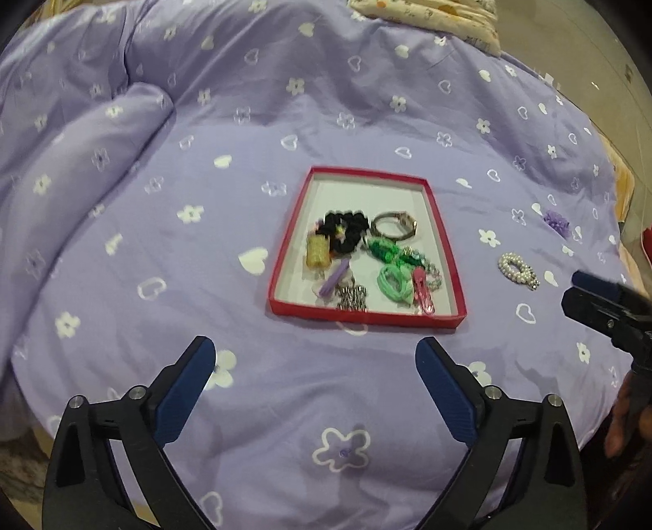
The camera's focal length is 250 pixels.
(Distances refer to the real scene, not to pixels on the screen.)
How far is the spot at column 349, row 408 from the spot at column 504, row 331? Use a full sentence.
The actual distance between the spot at column 349, row 408 and the spot at column 504, row 331 is close to 21.4 cm.
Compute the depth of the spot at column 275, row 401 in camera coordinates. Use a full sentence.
The camera sees the spot at column 275, row 401 at a depth of 17.7 cm.
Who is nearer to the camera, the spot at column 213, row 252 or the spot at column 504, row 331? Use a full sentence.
The nearer to the camera, of the spot at column 213, row 252 and the spot at column 504, row 331, is the spot at column 504, row 331.
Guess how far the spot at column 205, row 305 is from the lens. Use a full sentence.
The camera's distance to the spot at column 205, row 305 comes out to 25.1 cm.
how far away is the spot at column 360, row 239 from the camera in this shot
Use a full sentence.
The image puts the spot at column 360, row 239 at a depth of 32.3 cm.
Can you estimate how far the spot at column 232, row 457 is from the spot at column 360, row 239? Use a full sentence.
The real-world distance between the spot at column 360, row 239 and the spot at column 232, row 457 is approximately 28.2 cm.
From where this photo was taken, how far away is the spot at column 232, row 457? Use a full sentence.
The estimated depth of the spot at column 232, row 457 from the camera is 15.2 cm.
